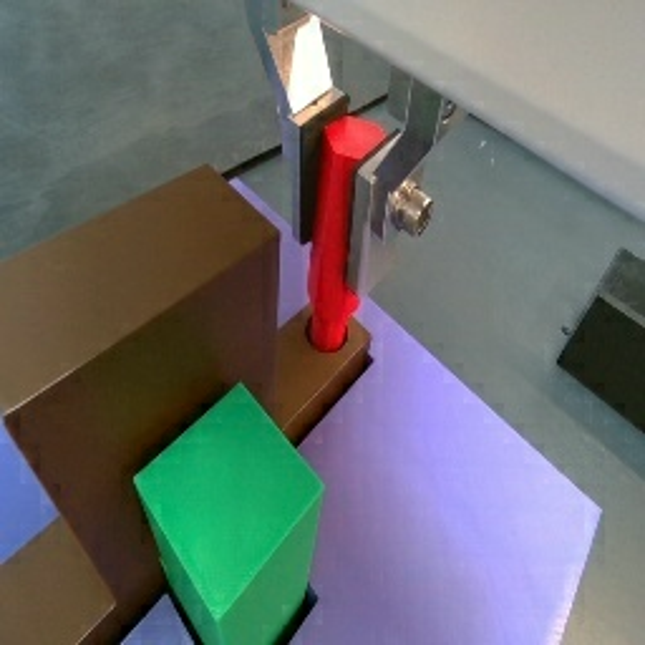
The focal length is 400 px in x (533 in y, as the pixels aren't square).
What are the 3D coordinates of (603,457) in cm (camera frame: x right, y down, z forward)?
(17.2, 5.9, 23.3)

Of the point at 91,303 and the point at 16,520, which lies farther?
the point at 16,520

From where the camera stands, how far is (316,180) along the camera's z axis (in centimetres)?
13.4

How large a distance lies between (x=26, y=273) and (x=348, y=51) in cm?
42.9

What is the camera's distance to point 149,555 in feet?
0.36

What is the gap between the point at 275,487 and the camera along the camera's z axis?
86mm

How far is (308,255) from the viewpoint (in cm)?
21.8

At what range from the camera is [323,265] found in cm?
14.5

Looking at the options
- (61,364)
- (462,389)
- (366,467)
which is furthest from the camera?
(462,389)

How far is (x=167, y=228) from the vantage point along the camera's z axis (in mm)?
90

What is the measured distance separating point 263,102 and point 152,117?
0.10 metres

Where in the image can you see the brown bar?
(142,328)

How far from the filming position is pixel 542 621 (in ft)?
0.42

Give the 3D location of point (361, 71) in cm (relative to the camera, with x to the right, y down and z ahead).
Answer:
(5.3, -21.6, 44.6)

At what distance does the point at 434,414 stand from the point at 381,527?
0.156 feet

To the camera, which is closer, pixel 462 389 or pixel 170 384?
pixel 170 384

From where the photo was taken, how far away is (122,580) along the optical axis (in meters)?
0.11

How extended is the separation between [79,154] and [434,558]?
29.3 centimetres
